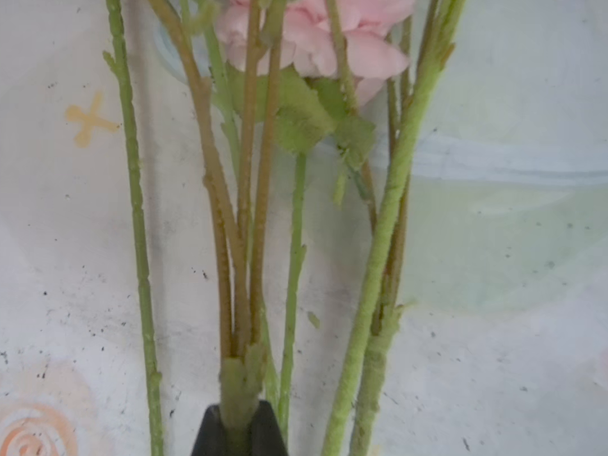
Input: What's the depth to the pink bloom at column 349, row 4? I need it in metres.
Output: 0.136 m
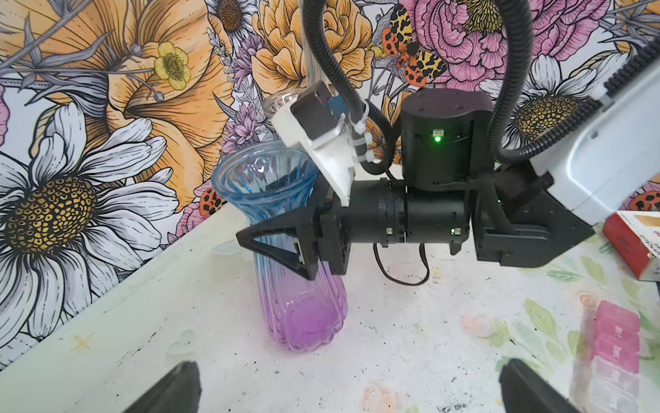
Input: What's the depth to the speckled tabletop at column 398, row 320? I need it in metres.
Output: 0.412 m
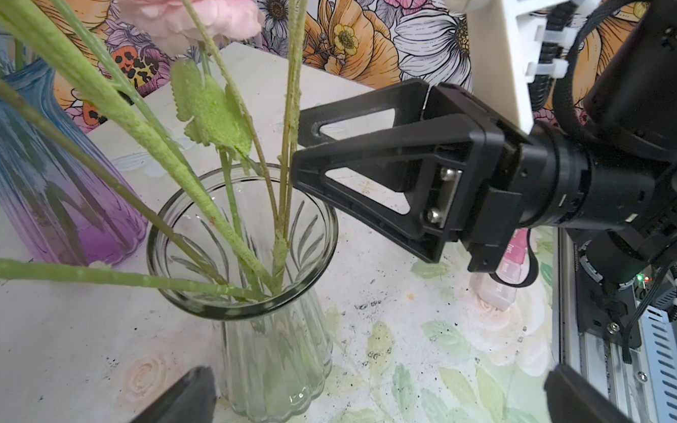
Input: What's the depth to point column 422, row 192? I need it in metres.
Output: 0.159 m
